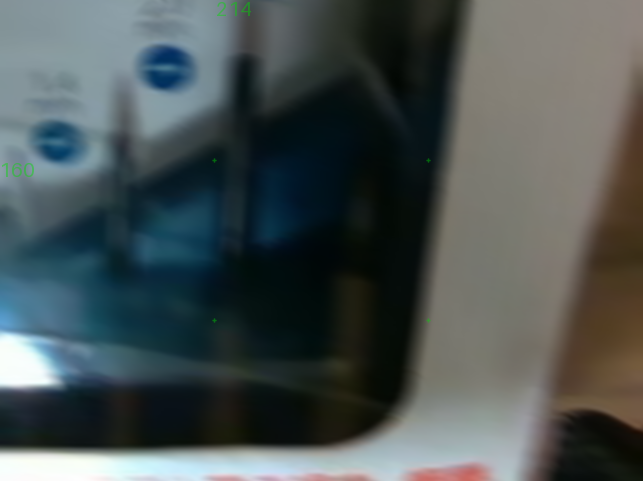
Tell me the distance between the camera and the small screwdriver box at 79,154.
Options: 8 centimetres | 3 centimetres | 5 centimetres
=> 8 centimetres
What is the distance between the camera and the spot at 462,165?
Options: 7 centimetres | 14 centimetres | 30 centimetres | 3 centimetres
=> 7 centimetres
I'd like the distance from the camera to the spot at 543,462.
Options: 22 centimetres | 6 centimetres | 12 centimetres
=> 12 centimetres
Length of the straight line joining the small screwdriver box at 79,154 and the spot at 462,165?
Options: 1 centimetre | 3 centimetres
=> 3 centimetres
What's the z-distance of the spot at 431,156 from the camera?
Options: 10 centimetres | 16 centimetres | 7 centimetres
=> 7 centimetres
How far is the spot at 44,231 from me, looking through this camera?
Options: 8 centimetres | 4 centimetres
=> 8 centimetres
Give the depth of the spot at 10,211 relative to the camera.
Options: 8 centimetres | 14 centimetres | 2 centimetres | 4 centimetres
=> 8 centimetres
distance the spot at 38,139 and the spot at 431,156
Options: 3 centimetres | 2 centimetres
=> 3 centimetres
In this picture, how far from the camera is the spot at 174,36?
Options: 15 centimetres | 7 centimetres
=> 7 centimetres
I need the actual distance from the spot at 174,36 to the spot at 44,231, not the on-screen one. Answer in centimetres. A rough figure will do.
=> 2 centimetres
